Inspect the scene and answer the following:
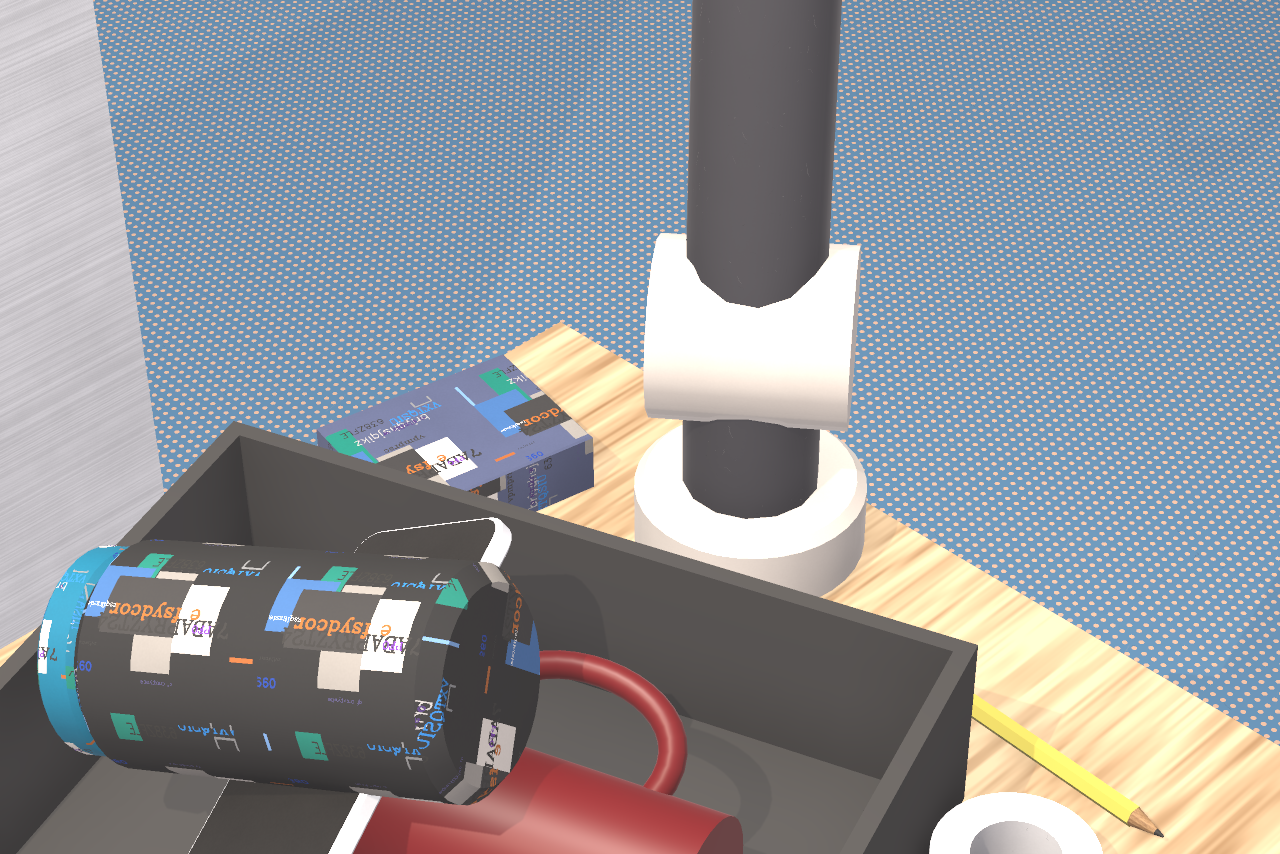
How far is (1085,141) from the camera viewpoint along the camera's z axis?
8.358ft

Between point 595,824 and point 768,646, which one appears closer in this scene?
point 595,824

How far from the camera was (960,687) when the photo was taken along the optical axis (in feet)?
3.13

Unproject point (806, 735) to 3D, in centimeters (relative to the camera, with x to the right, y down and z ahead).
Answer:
(6.1, 11.2, 101.6)

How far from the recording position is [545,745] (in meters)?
1.03

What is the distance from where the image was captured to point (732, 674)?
3.330 feet

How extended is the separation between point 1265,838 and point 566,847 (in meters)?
0.26

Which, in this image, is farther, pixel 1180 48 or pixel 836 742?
pixel 1180 48

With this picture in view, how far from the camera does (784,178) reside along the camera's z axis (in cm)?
100.1

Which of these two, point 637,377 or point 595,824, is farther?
point 637,377

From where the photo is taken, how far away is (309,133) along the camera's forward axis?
2.57m

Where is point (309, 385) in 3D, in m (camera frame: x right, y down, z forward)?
(-0.268, -0.034, 2.265)

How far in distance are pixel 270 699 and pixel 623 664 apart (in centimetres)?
19.6

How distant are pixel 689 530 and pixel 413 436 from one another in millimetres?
131

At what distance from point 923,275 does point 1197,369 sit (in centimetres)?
25.2

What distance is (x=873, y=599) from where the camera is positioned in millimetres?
1094

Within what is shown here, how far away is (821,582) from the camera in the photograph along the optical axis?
1086 mm
